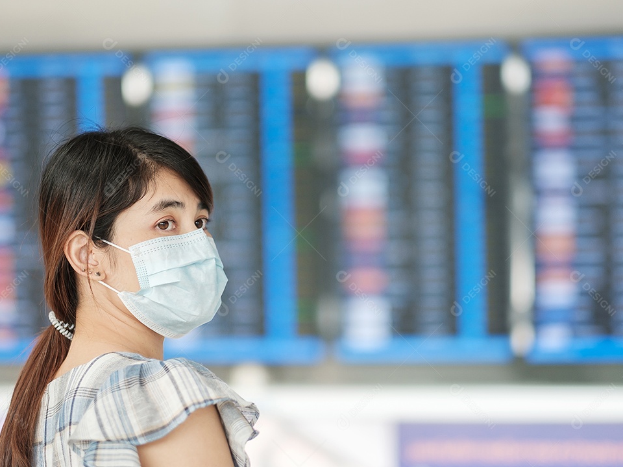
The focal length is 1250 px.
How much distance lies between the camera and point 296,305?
4.59 metres

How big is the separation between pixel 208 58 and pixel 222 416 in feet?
9.87

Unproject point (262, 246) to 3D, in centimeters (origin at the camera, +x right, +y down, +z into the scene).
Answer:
(-18, 5, 459)

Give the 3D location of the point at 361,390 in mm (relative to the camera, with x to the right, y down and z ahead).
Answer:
(182, 566, 4518)

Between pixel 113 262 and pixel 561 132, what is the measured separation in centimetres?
279

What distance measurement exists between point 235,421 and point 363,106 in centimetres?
293

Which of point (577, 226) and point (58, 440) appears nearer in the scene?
point (58, 440)

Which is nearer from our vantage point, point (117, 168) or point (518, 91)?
point (117, 168)

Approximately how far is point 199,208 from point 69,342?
33 cm

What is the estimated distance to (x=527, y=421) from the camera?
4398 millimetres

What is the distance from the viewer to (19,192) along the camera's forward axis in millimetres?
4657

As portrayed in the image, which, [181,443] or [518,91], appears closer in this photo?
[181,443]

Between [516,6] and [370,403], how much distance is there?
4.91 feet

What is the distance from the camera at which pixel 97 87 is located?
464cm

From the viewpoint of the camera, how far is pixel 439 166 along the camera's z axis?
4509mm

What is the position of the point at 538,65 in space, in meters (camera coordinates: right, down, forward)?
(0.81, -0.60, 4.48)

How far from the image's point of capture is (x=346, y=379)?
14.9ft

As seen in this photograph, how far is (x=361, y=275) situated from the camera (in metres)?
4.54

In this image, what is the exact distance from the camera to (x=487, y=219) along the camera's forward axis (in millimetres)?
4491

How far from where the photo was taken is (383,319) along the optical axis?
454cm

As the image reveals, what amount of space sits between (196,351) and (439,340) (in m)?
0.89
